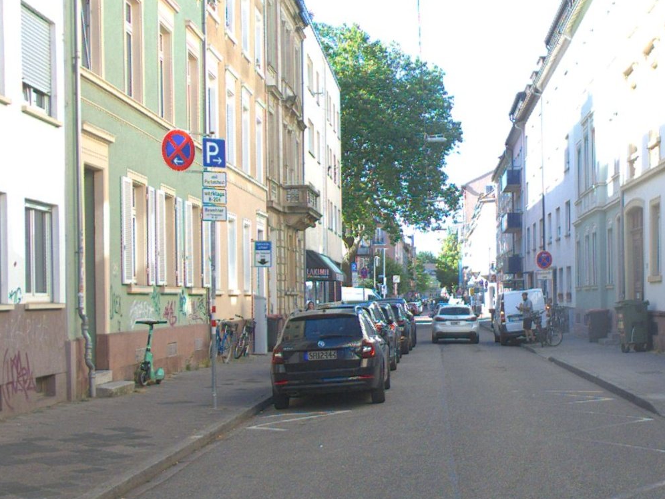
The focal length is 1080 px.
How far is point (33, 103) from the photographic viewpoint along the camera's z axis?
16.4 metres

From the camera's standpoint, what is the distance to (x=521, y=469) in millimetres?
9858

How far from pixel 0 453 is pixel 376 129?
6894cm

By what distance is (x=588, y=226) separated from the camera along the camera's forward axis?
39.1m

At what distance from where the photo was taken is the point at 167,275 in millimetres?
24067

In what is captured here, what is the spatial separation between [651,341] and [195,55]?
1372cm

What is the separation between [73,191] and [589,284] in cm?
2621

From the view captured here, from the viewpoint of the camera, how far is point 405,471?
10.0 metres

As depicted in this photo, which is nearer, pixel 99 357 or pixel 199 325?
pixel 99 357

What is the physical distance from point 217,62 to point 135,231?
28.5 feet

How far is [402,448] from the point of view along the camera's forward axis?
37.8ft

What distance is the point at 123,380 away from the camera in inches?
788

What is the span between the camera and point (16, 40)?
51.0 ft

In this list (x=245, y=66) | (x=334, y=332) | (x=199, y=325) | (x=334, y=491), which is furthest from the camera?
(x=245, y=66)

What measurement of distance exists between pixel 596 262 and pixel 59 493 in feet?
102

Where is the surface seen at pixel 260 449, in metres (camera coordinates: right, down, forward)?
(-0.80, 2.16, 12.32)

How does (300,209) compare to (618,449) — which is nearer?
(618,449)

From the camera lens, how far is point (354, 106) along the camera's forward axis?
7961 centimetres

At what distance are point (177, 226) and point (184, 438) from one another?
11.8m

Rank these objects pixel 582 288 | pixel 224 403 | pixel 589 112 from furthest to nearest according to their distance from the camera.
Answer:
pixel 582 288 → pixel 589 112 → pixel 224 403

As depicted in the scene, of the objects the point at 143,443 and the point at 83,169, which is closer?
the point at 143,443

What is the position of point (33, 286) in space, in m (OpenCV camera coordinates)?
(-4.29, 0.52, 16.25)

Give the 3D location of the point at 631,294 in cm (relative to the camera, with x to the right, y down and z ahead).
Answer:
(912, 128, 3213)
